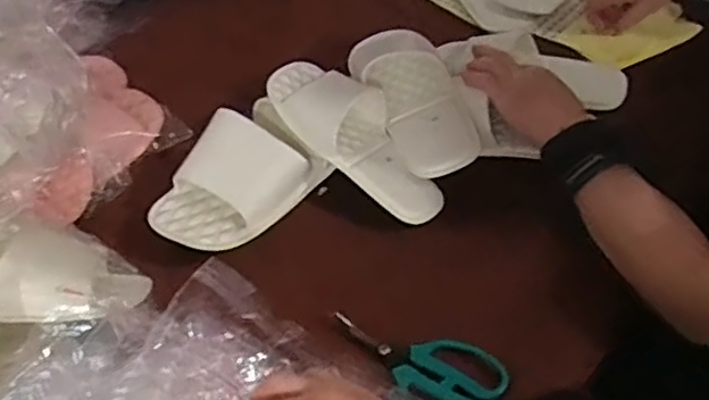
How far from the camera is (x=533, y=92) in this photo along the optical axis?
2.392ft

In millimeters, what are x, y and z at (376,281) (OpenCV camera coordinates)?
(21, 75, 646)

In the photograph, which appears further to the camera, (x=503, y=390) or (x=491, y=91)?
(x=491, y=91)

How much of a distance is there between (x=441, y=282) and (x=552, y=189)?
0.611 ft

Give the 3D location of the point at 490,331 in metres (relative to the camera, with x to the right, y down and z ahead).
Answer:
(0.121, 0.117, 0.621)

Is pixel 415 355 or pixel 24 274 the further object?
pixel 415 355

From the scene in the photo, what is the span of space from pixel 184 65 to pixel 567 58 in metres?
0.48

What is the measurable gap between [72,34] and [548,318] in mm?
675

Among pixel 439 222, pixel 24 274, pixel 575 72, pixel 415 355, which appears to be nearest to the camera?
pixel 24 274

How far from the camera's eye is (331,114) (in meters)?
0.72

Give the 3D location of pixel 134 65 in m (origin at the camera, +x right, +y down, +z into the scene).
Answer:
(-0.281, -0.172, 0.890)

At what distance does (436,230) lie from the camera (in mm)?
688

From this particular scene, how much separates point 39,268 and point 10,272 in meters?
0.02

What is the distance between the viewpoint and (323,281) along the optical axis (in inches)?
25.50

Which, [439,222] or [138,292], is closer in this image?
[138,292]

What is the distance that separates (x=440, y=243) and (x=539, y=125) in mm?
168

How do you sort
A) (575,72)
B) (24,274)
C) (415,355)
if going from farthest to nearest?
1. (575,72)
2. (415,355)
3. (24,274)

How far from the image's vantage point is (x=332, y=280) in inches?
25.44

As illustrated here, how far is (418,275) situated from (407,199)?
81mm

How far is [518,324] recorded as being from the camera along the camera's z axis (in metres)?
0.63

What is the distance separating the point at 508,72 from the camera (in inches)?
29.43

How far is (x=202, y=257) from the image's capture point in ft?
2.13

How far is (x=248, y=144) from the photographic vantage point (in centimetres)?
69.1
